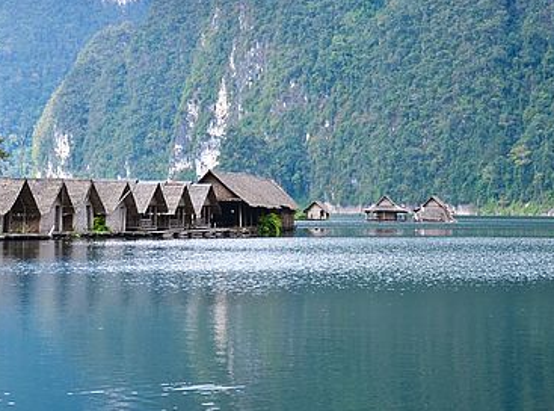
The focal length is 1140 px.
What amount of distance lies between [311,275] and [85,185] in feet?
99.1

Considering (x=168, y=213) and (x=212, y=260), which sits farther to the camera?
(x=168, y=213)

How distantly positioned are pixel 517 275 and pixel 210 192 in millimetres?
41063

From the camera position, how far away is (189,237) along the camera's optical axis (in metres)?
63.5

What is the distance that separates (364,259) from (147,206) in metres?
24.8

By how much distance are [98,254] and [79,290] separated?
1720 centimetres

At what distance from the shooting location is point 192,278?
29.5 m

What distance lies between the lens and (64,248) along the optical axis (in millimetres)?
46118

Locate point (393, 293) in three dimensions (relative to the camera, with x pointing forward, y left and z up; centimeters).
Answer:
(2580, -253, -194)

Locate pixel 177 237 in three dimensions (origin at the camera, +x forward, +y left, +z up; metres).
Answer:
(63.08, 5.51, -1.79)

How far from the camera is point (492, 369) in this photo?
14852mm

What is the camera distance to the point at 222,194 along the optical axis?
73642 millimetres

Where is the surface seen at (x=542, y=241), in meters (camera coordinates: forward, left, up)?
(64.27, -14.30, -1.89)

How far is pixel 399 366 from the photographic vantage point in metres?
14.9

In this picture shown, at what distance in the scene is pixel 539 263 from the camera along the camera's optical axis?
131 feet

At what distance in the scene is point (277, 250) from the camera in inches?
1921

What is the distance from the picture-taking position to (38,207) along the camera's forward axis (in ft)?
180

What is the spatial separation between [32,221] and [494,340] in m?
40.0

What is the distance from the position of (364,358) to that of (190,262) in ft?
74.8
